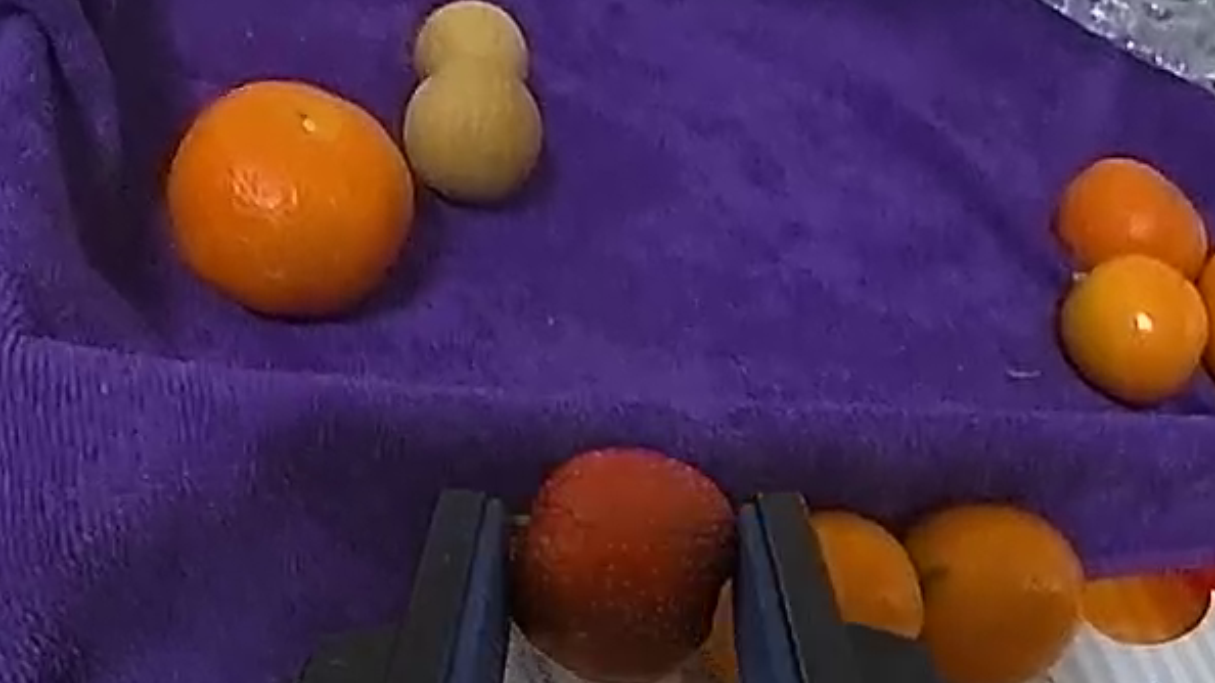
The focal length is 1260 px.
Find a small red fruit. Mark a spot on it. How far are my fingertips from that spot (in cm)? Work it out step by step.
Where the fingertips would meet: at (614, 534), depth ≈ 13.1 cm
Small red fruit: at (620, 561), depth ≈ 11.4 cm
Forward = object depth − fingertip depth = 11.4 − 13.1 = -1.7 cm
Right of the fingertips ≈ 0.1 cm
Down from the fingertips ≈ -0.2 cm
Straight-line distance = √(forward² + right² + down²) = √((-1.7)² + 0.1² + (-0.2)²) = 1.7 cm
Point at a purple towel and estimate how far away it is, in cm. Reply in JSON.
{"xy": [739, 101], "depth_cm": 31.6}
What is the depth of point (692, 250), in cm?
26.1
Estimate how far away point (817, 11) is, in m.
0.369
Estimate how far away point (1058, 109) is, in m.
0.373
